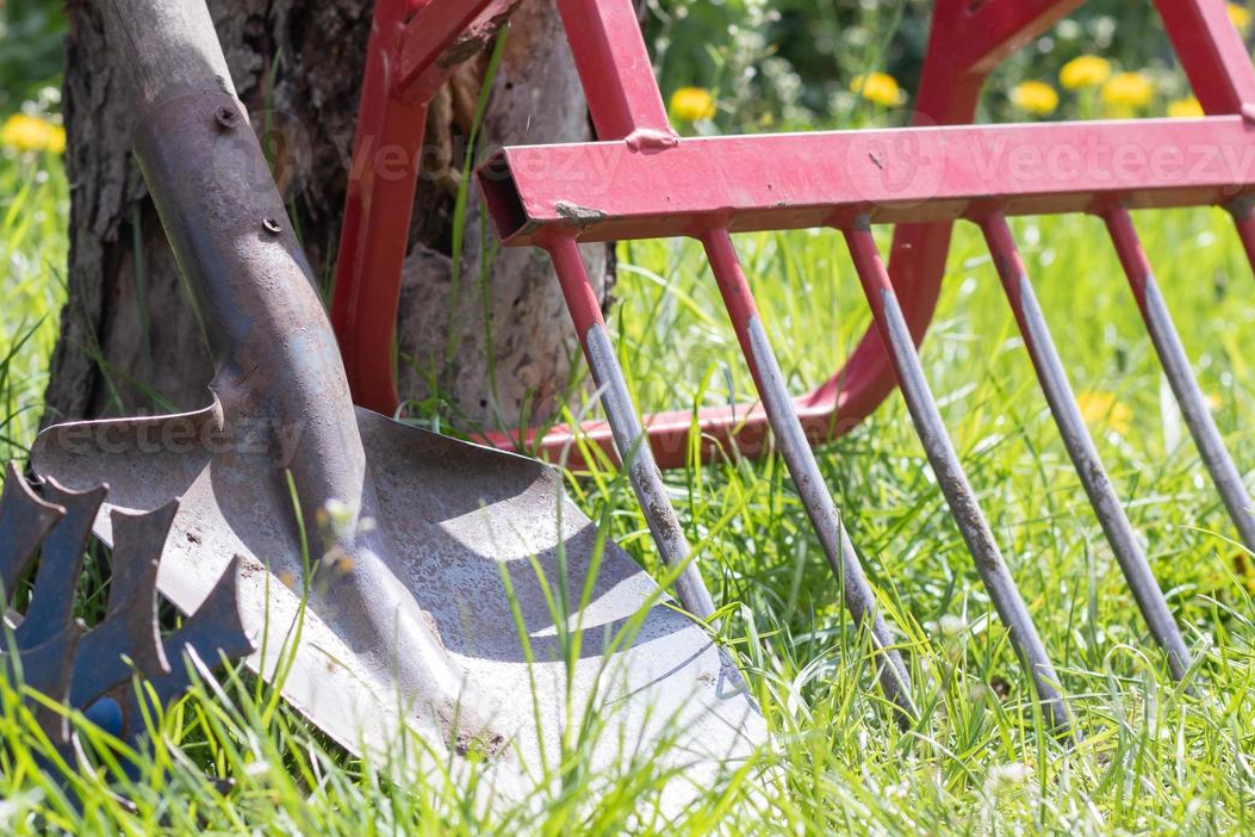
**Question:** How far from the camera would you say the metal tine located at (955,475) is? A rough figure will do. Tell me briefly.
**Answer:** Approximately 105 centimeters.

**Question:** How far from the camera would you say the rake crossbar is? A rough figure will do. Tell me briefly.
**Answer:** Approximately 106 centimeters.

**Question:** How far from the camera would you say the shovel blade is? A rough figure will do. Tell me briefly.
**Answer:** Approximately 105 centimeters.

